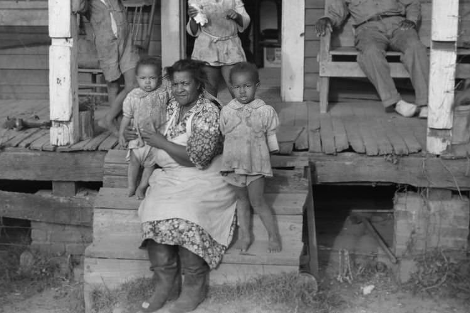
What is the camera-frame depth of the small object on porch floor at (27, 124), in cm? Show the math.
Opposite edges: (3, 122), (50, 126)
Physical size parallel to the image plane ≈ 37.9 cm
Apparent size = √((50 - 3)² + (126 - 122)²) = 47 px
Focal length ≈ 700 px
Distance from the camera = focal length · physical size / apparent size = 700 · 37.9 / 47 = 564.5 cm
